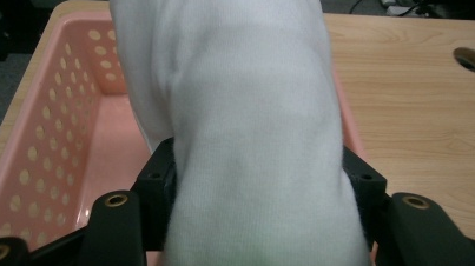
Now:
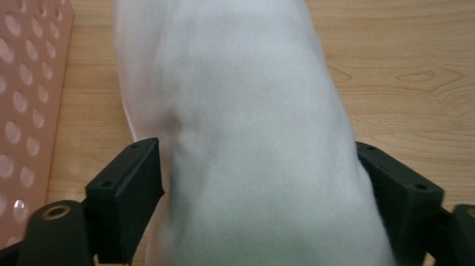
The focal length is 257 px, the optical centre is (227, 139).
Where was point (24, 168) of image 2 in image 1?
hidden
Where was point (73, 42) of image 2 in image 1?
hidden
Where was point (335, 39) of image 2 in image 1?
[456, 117]
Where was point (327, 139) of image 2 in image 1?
moved
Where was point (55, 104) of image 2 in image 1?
hidden
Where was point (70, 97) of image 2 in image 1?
hidden
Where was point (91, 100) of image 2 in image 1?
hidden
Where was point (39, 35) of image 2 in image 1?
hidden
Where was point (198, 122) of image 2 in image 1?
moved
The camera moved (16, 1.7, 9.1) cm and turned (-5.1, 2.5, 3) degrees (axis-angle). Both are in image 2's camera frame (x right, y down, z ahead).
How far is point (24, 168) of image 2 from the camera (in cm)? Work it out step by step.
Match in image 1: hidden, so can't triangulate
Estimated depth: about 11.6 cm
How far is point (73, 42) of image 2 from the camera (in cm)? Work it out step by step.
Match in image 1: hidden, so can't triangulate
Estimated depth: about 18.0 cm
